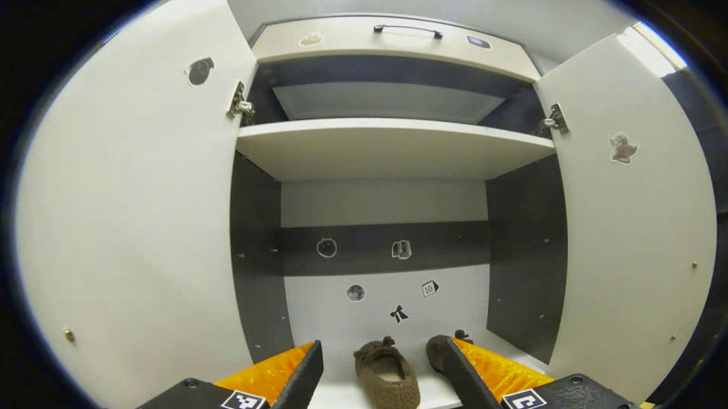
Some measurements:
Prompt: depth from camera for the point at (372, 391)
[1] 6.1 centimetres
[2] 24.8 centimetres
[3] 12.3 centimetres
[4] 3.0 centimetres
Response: 2

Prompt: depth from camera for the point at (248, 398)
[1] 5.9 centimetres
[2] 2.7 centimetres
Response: 1

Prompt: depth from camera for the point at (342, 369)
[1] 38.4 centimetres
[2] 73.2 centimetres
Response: 1

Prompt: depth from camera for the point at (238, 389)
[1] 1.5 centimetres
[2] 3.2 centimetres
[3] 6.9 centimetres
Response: 3

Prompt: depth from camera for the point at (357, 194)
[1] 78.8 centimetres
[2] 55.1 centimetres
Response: 2

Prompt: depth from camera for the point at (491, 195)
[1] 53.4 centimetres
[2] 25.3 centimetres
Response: 1

